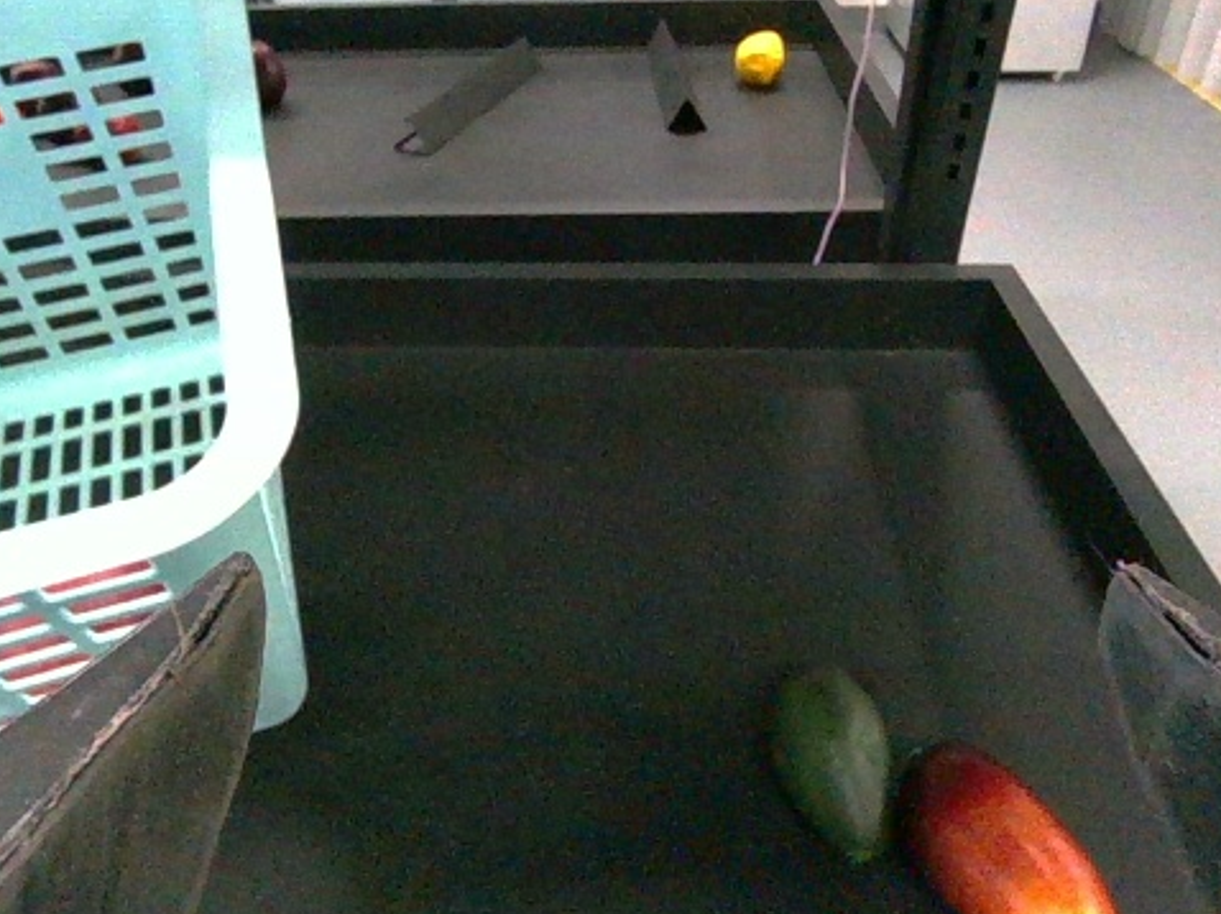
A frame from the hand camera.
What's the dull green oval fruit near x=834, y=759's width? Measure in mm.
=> 54
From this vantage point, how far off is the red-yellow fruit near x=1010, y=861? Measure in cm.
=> 43.0
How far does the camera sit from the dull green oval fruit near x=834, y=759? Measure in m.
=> 0.482
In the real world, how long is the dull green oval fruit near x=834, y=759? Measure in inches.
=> 3.5
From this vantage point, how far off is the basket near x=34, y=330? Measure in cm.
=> 47.4
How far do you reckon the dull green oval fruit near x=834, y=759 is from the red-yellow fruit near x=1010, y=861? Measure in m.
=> 0.085
